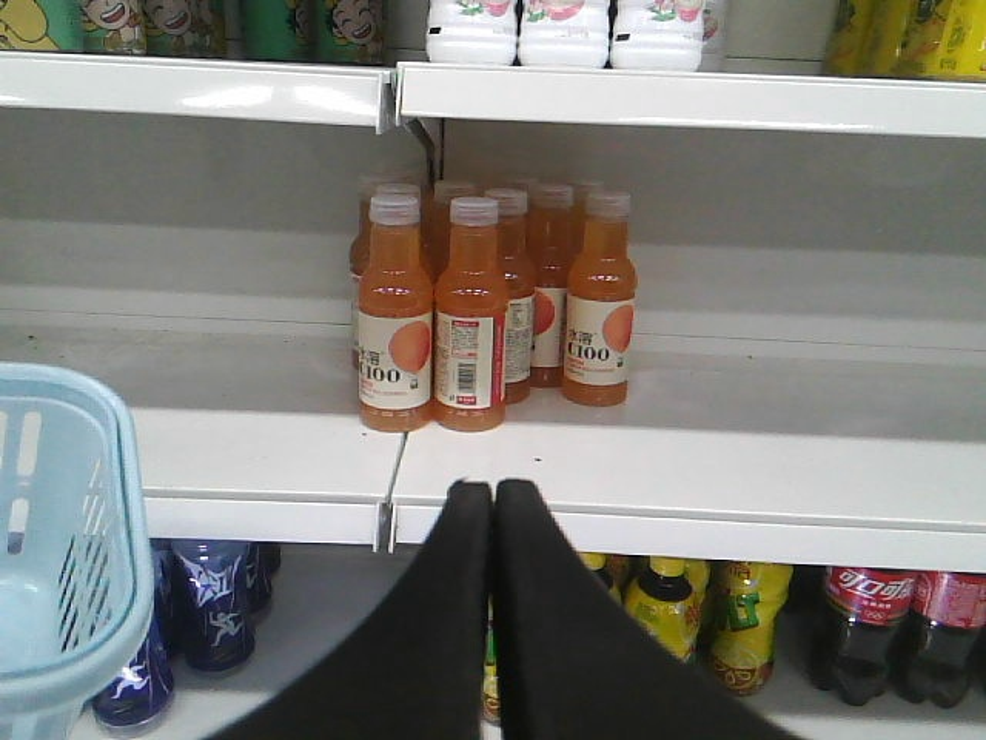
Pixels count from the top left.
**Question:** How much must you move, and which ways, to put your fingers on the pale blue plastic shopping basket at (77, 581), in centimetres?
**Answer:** left 20.4, down 17.7, forward 21.8

